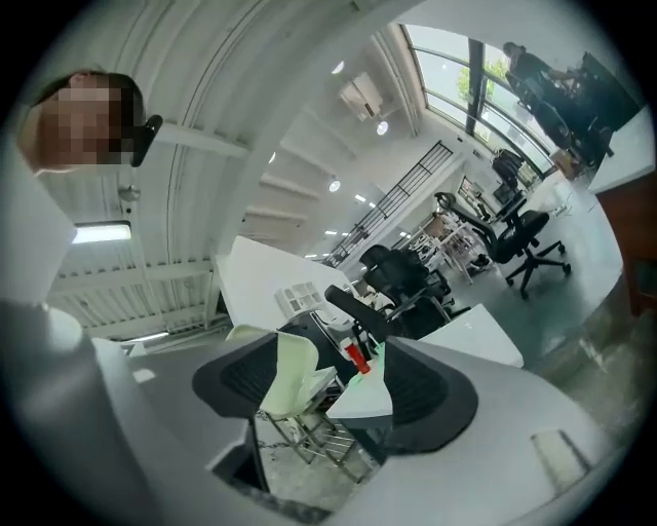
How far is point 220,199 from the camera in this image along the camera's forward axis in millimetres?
1485

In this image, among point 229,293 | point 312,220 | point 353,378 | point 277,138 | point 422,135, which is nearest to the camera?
point 353,378

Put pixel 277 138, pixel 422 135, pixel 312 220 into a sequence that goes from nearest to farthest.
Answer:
pixel 277 138
pixel 422 135
pixel 312 220

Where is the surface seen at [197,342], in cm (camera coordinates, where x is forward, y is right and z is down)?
(297.3, -346.6, 214.2)

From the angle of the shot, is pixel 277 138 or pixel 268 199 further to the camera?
pixel 268 199

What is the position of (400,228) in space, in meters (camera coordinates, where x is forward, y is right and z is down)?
(6.165, 2.960, -1.342)

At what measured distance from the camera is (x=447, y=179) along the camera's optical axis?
4.37 metres

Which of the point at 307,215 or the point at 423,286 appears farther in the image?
the point at 307,215

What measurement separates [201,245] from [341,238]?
19.849 ft

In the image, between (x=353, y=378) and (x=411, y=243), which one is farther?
(x=411, y=243)

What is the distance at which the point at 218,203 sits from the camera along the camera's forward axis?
152.3cm

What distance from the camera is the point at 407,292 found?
126.3 cm

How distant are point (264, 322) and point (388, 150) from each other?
22.725 ft

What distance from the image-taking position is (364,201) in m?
6.26

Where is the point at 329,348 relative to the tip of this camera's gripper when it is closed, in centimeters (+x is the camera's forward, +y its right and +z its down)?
(146.1, -1.7, 92.7)

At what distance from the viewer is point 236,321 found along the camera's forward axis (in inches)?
61.73

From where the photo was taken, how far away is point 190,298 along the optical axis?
8.299 ft

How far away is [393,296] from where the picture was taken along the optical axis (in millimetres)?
1351

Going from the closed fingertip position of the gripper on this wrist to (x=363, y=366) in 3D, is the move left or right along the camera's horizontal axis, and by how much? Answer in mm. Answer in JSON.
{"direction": "right", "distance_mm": 174}

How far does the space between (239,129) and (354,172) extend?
5.77m

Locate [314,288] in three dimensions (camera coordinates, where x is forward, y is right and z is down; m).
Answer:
(3.839, -0.418, 0.708)

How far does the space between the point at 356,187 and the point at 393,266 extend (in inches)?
230.73

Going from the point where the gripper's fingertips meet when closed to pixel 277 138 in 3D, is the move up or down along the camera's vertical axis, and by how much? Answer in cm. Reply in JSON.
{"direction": "up", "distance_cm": 115.3}

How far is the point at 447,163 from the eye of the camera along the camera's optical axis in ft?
13.51

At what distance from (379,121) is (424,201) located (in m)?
3.37

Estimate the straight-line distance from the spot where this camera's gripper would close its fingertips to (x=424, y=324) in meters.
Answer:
1.03

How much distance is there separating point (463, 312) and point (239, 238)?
4.14 meters
